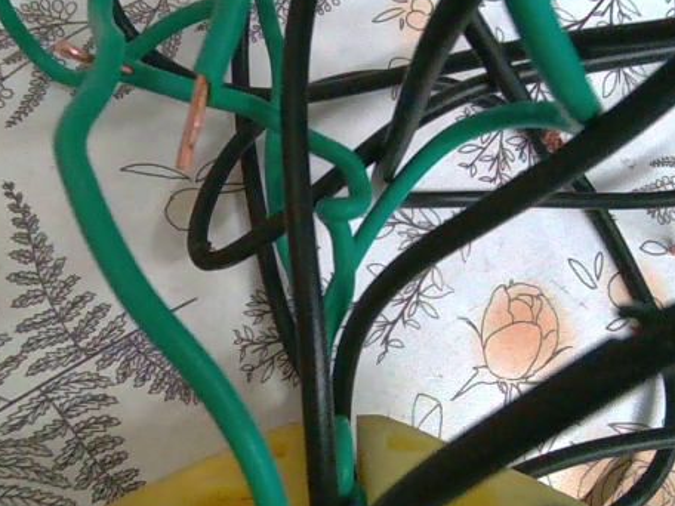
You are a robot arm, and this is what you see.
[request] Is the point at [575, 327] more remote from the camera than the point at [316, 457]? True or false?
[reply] True
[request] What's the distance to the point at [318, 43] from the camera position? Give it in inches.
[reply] 4.5 inches
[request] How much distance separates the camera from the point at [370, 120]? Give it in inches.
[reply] 4.5 inches
